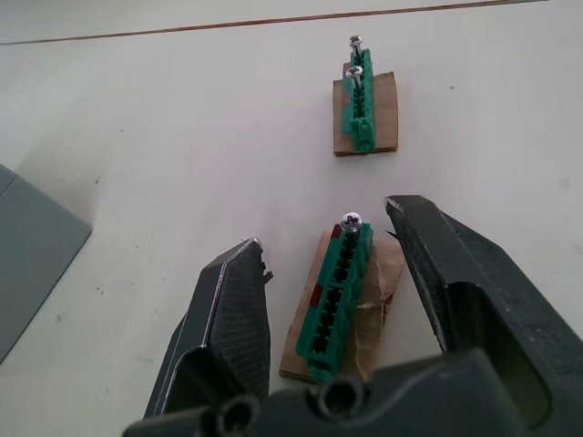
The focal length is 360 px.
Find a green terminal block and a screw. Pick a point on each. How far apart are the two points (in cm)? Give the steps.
Green terminal block: pixel (324, 332), depth ~ 9.5 cm
Screw: pixel (352, 73), depth ~ 14.0 cm
Gap in the image plane ~ 8.9 cm
Depth gap = 14.0 - 9.5 = 4.5 cm
Distance = sqrt(gap in the image plane**2 + depth gap**2) = sqrt(8.9**2 + 4.5**2) = 10.0 cm
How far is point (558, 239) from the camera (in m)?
0.11
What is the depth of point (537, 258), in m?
0.10
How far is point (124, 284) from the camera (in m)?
0.15
